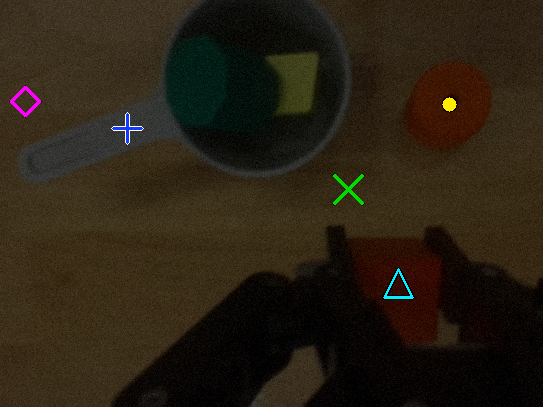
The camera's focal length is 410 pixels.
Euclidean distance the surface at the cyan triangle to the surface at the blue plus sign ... 14 centimetres
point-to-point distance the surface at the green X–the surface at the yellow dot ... 8 centimetres
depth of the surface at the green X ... 25 centimetres
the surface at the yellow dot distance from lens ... 20 centimetres
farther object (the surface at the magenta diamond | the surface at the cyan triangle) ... The surface at the magenta diamond
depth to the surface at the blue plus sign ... 20 centimetres
